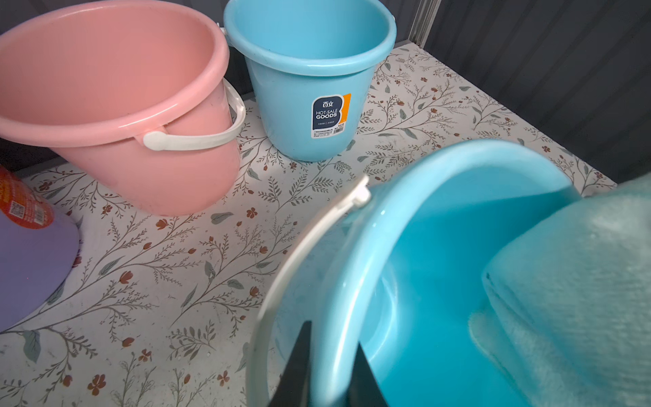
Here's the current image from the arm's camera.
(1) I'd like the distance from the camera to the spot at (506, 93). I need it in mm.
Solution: 567 mm
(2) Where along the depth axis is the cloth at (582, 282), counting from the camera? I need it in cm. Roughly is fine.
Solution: 9 cm
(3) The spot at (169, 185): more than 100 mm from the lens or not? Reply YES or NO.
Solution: YES
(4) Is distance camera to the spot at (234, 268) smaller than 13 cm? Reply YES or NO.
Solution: NO
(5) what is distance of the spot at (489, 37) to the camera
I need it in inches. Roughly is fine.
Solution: 22 in
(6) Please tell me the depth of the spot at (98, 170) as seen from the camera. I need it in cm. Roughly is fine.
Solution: 22 cm
